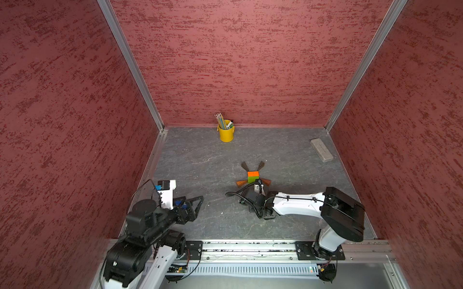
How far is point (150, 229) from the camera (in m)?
0.457
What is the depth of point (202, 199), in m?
0.606
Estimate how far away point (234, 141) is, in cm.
115.6
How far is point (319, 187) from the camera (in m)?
0.958
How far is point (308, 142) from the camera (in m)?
1.150
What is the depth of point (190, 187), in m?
0.948
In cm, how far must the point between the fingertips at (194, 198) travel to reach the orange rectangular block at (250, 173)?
40.6
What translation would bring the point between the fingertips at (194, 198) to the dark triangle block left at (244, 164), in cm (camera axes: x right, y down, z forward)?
19.7, -7.7, 37.6
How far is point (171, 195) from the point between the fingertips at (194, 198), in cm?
11.1
